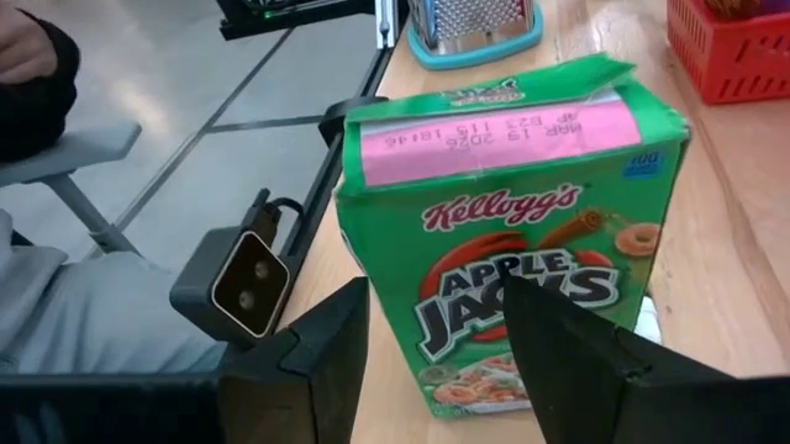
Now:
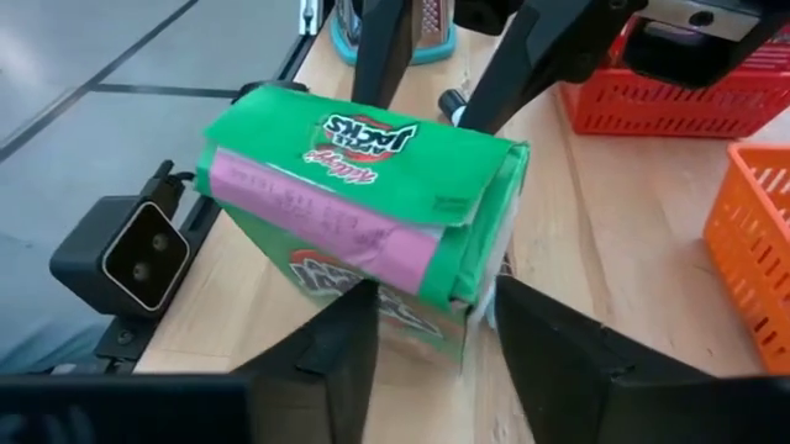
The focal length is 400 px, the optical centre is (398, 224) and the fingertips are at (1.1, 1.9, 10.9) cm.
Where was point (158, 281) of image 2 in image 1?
[262, 309]
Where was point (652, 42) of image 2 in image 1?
out of view
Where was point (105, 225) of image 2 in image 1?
[213, 256]
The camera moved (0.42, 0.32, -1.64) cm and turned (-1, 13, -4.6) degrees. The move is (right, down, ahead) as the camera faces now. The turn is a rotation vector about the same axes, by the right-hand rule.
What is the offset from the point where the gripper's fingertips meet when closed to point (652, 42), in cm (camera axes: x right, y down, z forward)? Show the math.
Same point in image 1: out of view, so can't triangulate
Depth by eye: about 15.3 cm
Right of the camera: about 9.8 cm
Down from the camera: about -7.1 cm
Offset = (right, down, depth) - fingertips = (9.8, -7.1, 15.3) - (1.1, 1.9, 10.9) = (8.7, -9.0, 4.4) cm
If I closed now, would that point be between the fingertips? no
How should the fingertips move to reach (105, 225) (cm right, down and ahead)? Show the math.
Same point in image 1: (213, 256)
Lens distortion: small, but the shift is too small to rely on once the turn is undone
Depth by eye: about 18.3 cm
Right of the camera: about -13.6 cm
Down from the camera: about 0.0 cm
Offset = (right, down, depth) - fingertips = (-13.6, 0.0, 18.3) - (1.1, 1.9, 10.9) = (-14.7, -1.9, 7.4) cm
If I closed now, would that point be between the fingertips? no
